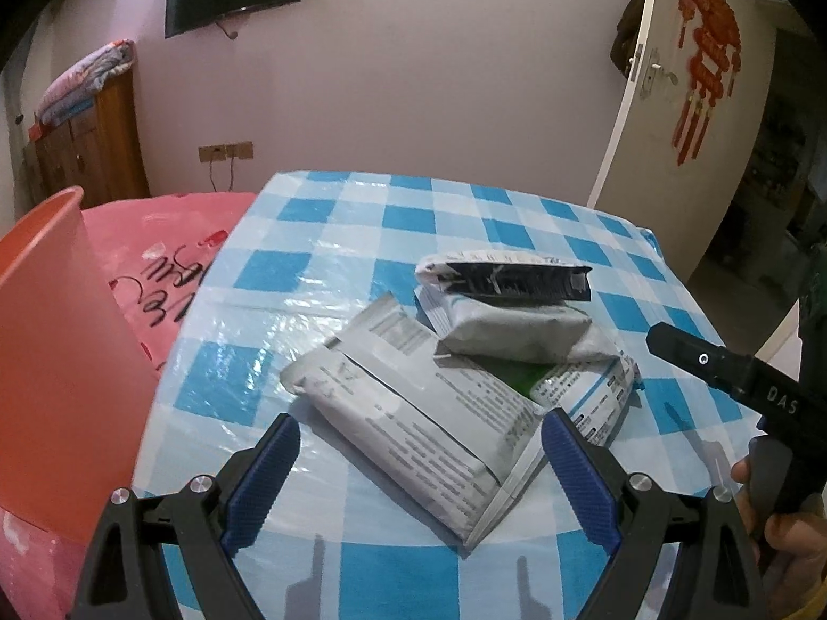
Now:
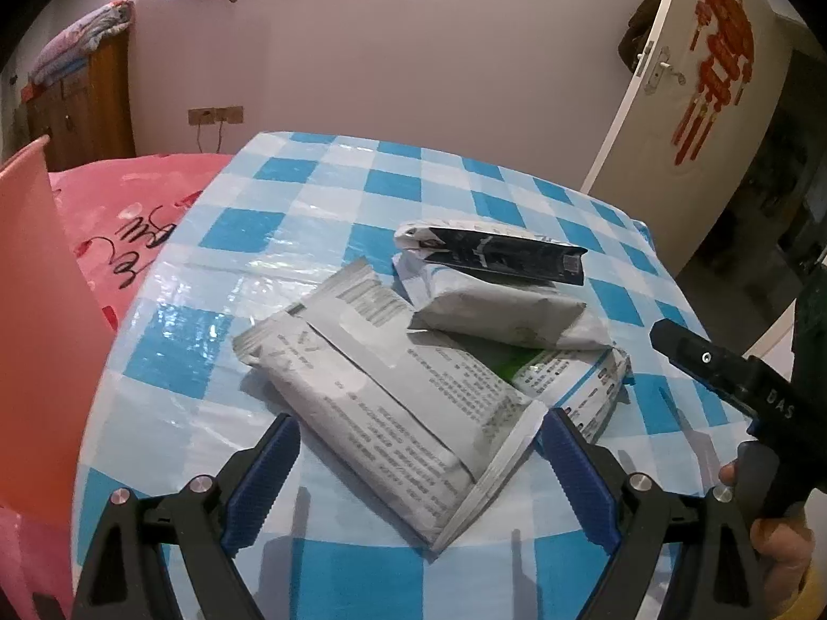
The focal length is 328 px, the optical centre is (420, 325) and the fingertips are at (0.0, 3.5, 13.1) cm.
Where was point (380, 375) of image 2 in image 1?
[412, 396]
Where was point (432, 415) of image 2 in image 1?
[459, 428]
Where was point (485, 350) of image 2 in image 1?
[503, 368]
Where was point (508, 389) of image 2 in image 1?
[525, 402]
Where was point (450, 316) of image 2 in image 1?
[470, 341]
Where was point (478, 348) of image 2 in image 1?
[497, 368]
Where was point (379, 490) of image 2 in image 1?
[417, 495]
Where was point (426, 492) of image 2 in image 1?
[458, 494]
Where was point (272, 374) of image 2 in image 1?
[318, 401]
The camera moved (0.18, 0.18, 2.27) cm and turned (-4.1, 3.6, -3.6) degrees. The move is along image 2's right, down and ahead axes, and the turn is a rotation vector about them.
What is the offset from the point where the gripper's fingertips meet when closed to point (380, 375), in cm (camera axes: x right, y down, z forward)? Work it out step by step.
Same point in image 1: (412, 396)
Lens distortion: small
Without the rotation = (412, 396) rotated by (4.1, -3.6, 3.6) degrees = (388, 371)
Shift in x = 388 - 380 = 8 px, too small to triangulate
Estimated depth: about 14.4 cm
Right of the camera = (x - centre x) * depth / focal length = (380 - 420) * 14.4 / 328 = -1.8 cm
Down from the camera = (y - centre y) * depth / focal length = (375 - 325) * 14.4 / 328 = 2.2 cm
From the fingertips = (right, down, depth) - fingertips = (-1.8, 2.2, 14.4) - (0.0, 3.5, 13.1) = (-1.8, -1.3, 1.3) cm
Would the fingertips close on that exact spot? no
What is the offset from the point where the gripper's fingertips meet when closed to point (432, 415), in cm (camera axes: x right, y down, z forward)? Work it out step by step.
Same point in image 1: (459, 428)
Lens distortion: too large to triangulate
Estimated depth: about 13.9 cm
Right of the camera = (x - centre x) * depth / focal length = (432 - 420) * 13.9 / 328 = 0.5 cm
Down from the camera = (y - centre y) * depth / focal length = (415 - 325) * 13.9 / 328 = 3.8 cm
From the fingertips = (right, down, depth) - fingertips = (0.5, 3.8, 13.9) - (0.0, 3.5, 13.1) = (0.5, 0.3, 0.8) cm
Would the fingertips close on that exact spot? maybe
